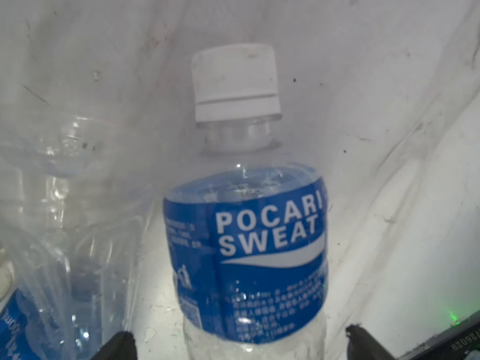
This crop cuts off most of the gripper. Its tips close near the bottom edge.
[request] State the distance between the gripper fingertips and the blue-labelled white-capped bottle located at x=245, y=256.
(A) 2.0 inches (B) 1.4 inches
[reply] (B)
